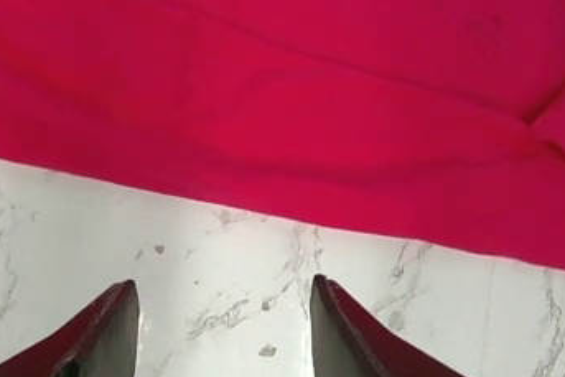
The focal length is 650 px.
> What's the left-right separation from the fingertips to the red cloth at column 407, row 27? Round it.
Right: 12 cm
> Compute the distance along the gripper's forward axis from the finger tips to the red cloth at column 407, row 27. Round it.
About 28 cm
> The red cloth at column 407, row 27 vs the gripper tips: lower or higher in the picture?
Higher
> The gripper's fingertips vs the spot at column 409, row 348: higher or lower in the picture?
Higher
